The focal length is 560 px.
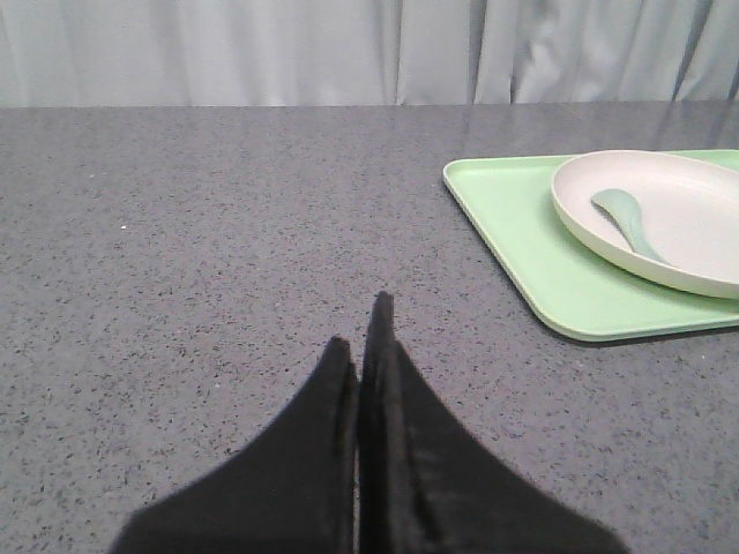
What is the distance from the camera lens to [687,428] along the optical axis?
1.051 ft

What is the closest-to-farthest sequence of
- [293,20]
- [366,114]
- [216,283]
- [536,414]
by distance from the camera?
[536,414], [216,283], [293,20], [366,114]

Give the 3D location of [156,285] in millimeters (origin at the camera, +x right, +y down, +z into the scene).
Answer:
(-151, 24, 402)

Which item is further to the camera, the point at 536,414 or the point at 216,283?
the point at 216,283

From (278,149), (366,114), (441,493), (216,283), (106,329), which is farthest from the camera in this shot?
(366,114)

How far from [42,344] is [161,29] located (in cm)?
43.0

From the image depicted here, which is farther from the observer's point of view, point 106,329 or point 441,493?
point 106,329

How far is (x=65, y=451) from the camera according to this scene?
28.7cm

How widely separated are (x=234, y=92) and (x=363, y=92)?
163 millimetres

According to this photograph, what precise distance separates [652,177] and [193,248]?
0.444 m

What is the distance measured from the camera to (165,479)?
277 millimetres

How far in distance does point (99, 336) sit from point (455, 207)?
0.311 meters

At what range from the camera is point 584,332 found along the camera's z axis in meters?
0.368

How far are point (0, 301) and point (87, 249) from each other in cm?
7.2

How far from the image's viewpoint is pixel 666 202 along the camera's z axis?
1.766ft

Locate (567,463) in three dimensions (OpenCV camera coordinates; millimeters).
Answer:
(103, 110, 297)

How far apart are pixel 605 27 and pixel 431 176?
38.1 centimetres

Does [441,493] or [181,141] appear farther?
[181,141]

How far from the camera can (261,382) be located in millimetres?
331

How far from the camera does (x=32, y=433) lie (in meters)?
0.295

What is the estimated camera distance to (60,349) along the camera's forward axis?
346 millimetres

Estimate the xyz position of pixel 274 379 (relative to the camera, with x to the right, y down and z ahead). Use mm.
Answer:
(-57, 75, 334)

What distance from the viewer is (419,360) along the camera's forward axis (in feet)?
1.157
